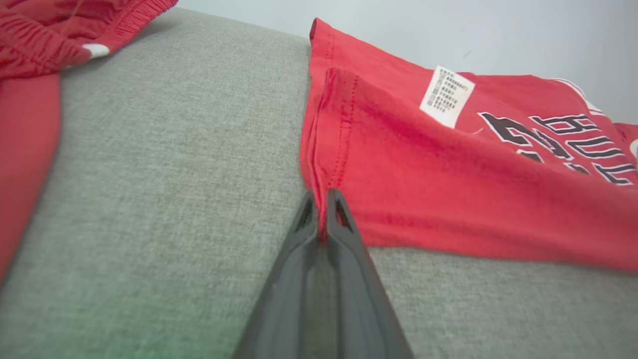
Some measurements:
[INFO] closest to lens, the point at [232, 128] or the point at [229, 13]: the point at [232, 128]
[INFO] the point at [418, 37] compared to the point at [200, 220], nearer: the point at [200, 220]
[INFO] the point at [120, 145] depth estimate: 9.4cm
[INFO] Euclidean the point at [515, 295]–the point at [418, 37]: 44.3cm
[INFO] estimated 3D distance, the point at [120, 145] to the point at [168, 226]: 4.4cm
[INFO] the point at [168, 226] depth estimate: 7.8cm
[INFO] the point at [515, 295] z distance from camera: 9.0cm
